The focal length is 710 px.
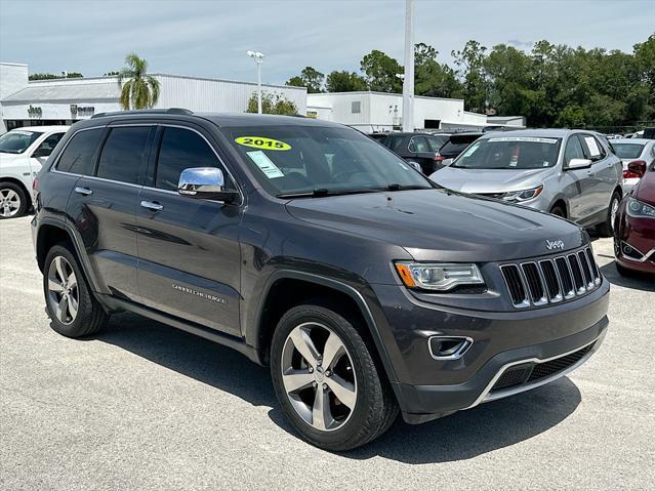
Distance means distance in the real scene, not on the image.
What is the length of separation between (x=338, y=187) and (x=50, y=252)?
9.37 feet

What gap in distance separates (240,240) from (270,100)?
187 ft

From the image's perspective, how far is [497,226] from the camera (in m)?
3.81

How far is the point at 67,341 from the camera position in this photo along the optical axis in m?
5.85

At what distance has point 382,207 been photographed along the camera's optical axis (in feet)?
13.3

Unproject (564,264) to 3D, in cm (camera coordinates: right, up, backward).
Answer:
(128, -11, -382)

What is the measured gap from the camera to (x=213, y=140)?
15.0 feet

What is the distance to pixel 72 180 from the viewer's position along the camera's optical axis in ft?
18.8

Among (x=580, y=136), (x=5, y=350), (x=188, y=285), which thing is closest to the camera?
(x=188, y=285)

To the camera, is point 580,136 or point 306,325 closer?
point 306,325

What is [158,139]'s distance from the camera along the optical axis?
503 cm

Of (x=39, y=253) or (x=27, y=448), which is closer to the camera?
(x=27, y=448)

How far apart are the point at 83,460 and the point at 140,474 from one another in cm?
37

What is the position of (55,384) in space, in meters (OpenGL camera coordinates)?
(-1.85, -0.95, -4.83)

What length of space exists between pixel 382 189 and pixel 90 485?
250 centimetres

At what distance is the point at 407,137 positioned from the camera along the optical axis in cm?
1615

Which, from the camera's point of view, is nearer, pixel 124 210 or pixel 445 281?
pixel 445 281

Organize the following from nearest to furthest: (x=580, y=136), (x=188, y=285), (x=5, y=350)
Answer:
(x=188, y=285) → (x=5, y=350) → (x=580, y=136)

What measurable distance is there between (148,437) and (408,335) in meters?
1.68

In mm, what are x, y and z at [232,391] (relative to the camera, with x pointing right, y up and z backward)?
(-635, -969, -4708)

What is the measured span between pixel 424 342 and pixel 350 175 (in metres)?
1.71

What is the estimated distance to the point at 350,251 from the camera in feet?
11.6

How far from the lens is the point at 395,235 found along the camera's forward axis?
11.6 ft
